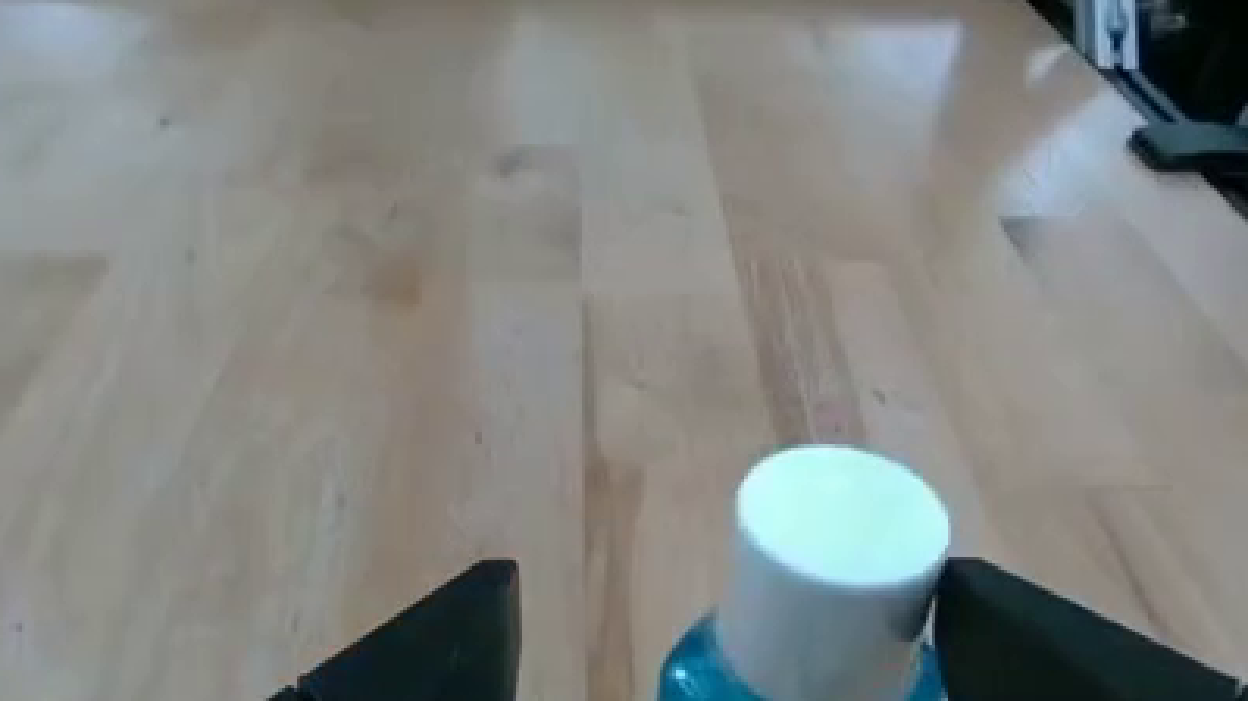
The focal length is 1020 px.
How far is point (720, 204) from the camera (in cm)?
33.8
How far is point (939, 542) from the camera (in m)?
0.104
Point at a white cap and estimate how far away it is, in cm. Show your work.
Location: (842, 521)
Edges: (736, 556), (927, 606)
Size in the image = √((927 − 736)² + (606 − 556)²) = 197 px
Actual size ≈ 2.0 cm
Depth = focal length × actual size ÷ size in the image = 1020 × 2.0 ÷ 197 = 10.4 cm
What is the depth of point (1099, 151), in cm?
38.3
